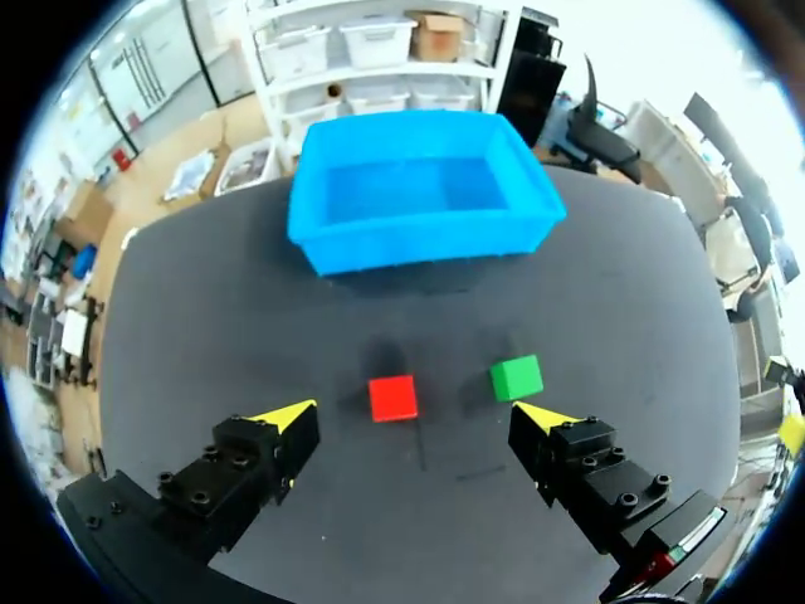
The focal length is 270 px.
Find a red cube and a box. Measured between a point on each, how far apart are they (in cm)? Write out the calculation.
Red cube: at (393, 398), depth: about 17.7 cm
Box: at (421, 189), depth: about 28.0 cm
Gap across the image: about 19.8 cm
Depth gap = 28.0 - 17.7 = 10.3 cm
Straight-line distance = sqrt(gap across the image^2 + depth gap^2) = sqrt(19.8^2 + 10.3^2) = 22.3 cm
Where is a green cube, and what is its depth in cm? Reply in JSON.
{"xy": [516, 375], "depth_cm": 18.6}
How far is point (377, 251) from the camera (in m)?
0.215
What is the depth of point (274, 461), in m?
0.065
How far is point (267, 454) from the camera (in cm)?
6.2
